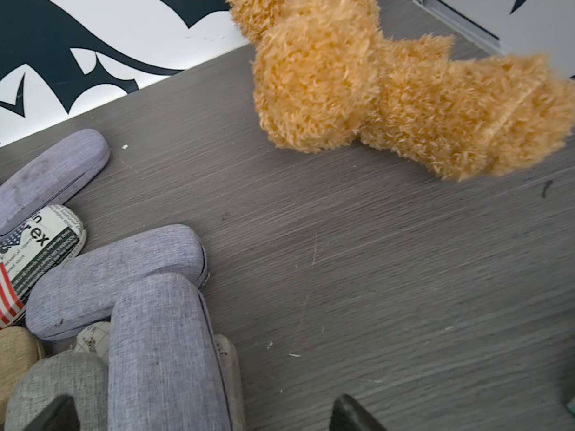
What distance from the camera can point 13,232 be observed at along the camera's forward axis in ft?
0.80

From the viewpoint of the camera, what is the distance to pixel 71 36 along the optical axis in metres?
0.37

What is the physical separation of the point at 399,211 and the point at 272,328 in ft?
0.45

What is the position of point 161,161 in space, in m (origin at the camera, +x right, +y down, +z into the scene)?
(-0.146, -0.058, 0.340)

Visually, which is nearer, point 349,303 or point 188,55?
point 349,303

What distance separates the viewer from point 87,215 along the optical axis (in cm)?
30.2

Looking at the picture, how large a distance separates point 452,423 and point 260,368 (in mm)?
112

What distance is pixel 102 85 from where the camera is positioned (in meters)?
0.43

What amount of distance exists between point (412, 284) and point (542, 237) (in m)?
0.09

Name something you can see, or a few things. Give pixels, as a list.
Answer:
- lilac glasses case (164, 383)

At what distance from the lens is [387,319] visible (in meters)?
0.23

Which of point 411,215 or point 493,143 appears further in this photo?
point 411,215

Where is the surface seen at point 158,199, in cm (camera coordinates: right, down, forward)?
(-13.7, -1.6, 30.9)

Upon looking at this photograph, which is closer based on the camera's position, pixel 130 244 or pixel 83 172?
pixel 130 244

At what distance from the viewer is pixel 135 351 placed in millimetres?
158

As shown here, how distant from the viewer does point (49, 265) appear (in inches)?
9.39

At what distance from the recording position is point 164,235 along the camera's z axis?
243 millimetres

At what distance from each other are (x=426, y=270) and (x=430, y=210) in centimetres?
5.0
